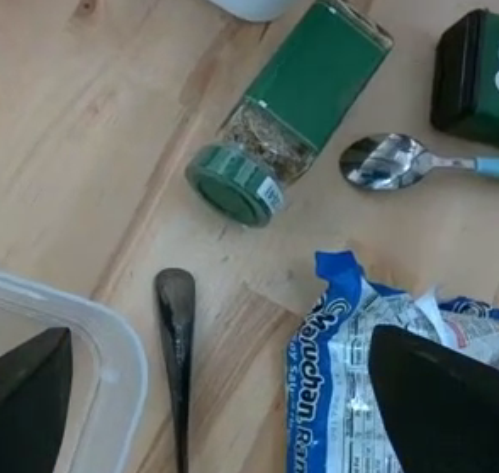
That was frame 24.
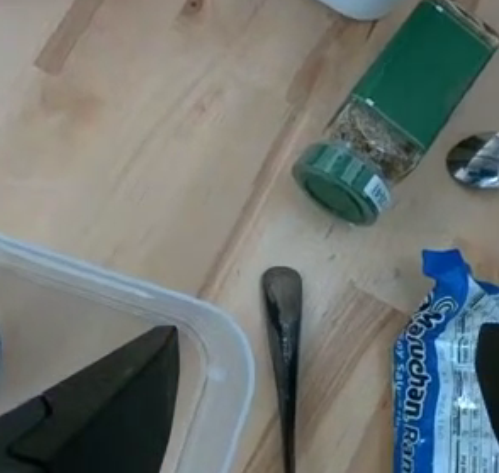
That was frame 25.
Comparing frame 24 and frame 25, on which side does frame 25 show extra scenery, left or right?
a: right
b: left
b
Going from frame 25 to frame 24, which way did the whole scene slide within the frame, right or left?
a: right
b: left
b
